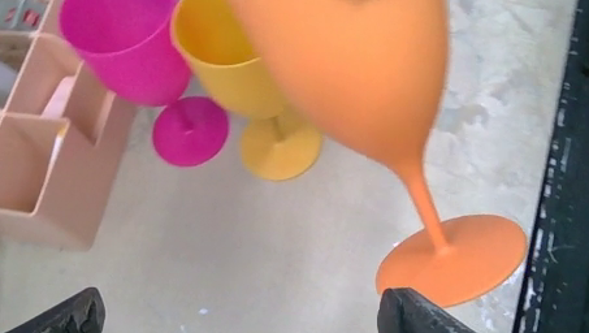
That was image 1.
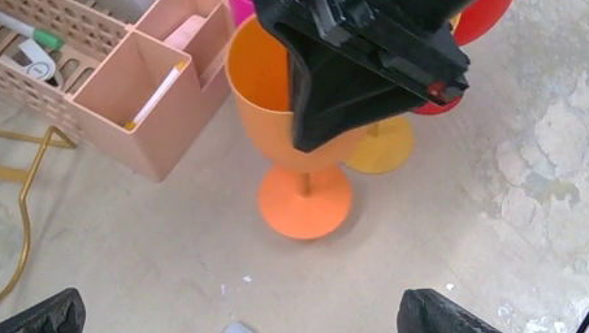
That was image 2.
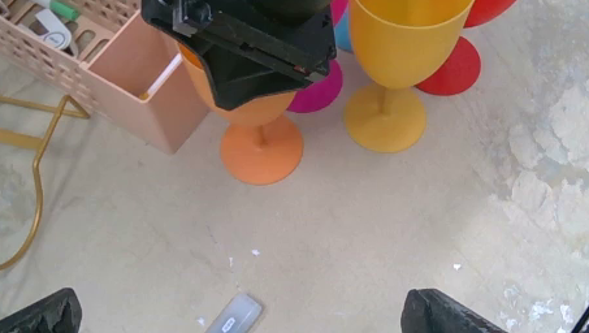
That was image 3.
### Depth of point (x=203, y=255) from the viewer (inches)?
18.3 inches

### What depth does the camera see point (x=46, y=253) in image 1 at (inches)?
19.2 inches

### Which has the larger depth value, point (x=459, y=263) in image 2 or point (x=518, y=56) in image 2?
point (x=518, y=56) in image 2

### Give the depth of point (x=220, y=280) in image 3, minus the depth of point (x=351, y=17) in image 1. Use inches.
9.9 inches

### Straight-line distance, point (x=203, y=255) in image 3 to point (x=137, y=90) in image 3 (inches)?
6.6 inches

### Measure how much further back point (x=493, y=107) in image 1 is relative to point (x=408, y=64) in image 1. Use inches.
10.9 inches

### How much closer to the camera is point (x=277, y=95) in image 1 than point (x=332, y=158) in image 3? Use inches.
4.6 inches

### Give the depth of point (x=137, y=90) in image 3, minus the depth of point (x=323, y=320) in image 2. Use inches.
3.0 inches

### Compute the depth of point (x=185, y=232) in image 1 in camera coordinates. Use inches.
18.8 inches

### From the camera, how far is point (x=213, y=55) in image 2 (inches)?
21.5 inches

